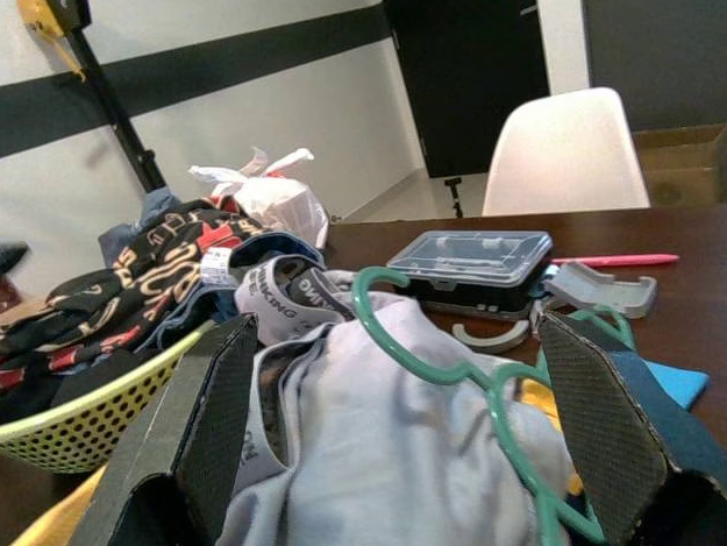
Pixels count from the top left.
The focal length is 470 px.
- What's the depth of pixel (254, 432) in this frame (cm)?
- Around 18.9 cm
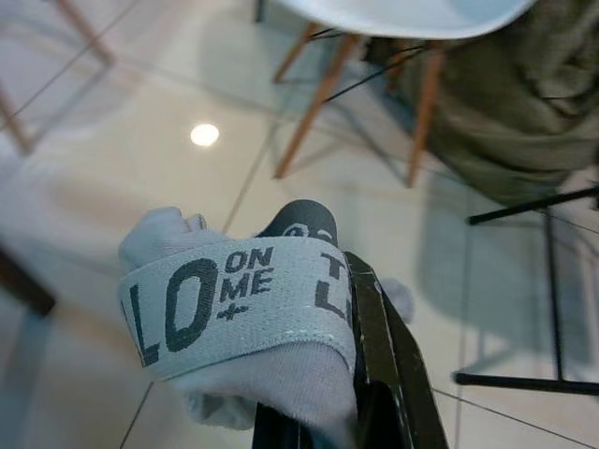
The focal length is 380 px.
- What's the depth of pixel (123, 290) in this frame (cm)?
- Around 8.4 cm
